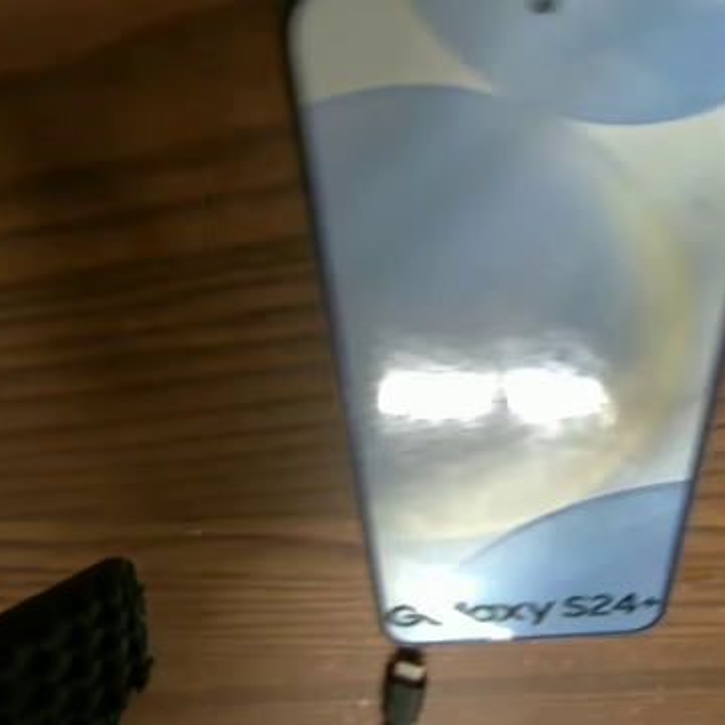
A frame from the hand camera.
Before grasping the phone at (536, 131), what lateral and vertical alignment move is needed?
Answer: Jog 1.3 cm to the right and 5.9 cm up.
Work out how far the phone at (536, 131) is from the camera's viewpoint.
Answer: I'd estimate 10.7 cm.
